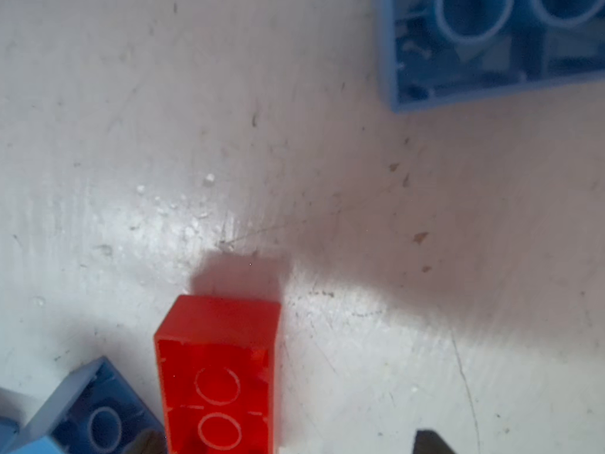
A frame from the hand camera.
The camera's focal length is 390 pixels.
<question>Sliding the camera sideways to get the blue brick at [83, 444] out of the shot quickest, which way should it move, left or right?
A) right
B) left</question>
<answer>A</answer>
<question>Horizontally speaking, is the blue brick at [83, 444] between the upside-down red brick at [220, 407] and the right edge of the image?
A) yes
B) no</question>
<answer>B</answer>
